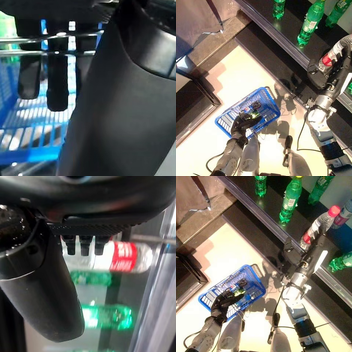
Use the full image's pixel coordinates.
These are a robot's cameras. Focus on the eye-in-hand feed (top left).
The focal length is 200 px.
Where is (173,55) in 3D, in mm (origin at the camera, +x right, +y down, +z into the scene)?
(36, -14, 85)

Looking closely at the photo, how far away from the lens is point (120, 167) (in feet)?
0.39

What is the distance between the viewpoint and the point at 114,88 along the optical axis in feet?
0.32

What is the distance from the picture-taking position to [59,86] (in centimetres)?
16.7

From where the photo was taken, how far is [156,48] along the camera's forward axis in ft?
0.28

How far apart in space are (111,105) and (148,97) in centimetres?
1.8

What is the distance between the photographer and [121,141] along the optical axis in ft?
0.36

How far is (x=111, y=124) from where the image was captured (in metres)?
0.11

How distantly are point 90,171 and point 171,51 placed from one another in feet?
0.27

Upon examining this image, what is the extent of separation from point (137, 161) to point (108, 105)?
3.6cm

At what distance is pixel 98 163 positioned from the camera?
120mm

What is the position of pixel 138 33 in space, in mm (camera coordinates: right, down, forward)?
(22, -24, 88)

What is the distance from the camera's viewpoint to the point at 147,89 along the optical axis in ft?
0.31

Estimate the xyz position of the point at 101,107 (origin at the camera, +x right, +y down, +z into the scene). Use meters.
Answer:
(0.007, 0.010, 0.106)

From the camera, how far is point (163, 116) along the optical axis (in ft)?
0.33
